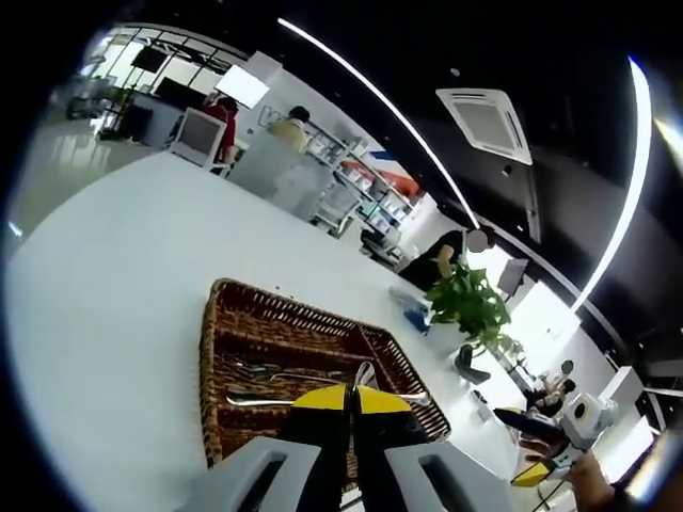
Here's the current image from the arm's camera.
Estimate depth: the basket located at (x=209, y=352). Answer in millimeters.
158
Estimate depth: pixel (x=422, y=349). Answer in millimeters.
651
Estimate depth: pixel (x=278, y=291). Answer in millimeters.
403
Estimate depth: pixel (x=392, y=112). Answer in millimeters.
3172
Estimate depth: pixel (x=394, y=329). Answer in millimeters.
639
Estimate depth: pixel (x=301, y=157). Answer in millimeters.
943
